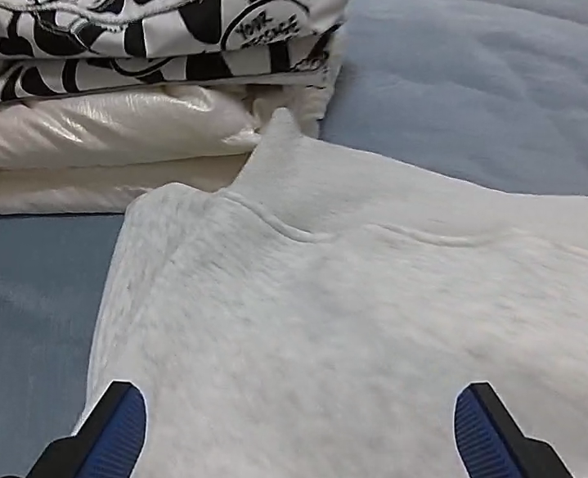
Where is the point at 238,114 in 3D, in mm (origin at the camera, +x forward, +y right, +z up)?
(286, -32, 72)

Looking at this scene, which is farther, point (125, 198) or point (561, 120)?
point (561, 120)

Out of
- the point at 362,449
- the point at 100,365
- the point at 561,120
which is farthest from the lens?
the point at 561,120

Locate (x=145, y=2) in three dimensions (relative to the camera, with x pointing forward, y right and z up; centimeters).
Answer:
(25.9, -8.5, 13.6)

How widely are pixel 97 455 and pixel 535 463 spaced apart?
8.2 centimetres

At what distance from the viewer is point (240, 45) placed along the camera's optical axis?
0.26 m

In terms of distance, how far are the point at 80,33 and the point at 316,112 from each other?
0.18 meters

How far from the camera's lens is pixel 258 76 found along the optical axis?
0.919 ft

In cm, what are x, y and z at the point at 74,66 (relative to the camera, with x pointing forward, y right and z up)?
(26.8, -13.1, 10.4)

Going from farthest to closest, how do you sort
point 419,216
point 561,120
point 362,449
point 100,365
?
point 561,120 > point 419,216 > point 100,365 > point 362,449

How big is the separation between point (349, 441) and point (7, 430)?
0.16 m

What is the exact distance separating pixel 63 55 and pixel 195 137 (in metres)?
0.10

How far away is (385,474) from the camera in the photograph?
18.4 cm

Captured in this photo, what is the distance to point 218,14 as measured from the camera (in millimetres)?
244

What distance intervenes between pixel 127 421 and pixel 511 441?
0.264ft

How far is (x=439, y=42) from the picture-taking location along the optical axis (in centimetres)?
55.8

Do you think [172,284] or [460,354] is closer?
[460,354]

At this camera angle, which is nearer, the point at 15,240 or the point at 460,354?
the point at 460,354

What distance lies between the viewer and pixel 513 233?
0.24 meters

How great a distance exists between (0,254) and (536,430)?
317mm

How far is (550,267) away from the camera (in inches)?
8.95

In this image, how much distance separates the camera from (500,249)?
0.772 ft

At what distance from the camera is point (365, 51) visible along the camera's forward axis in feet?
1.70
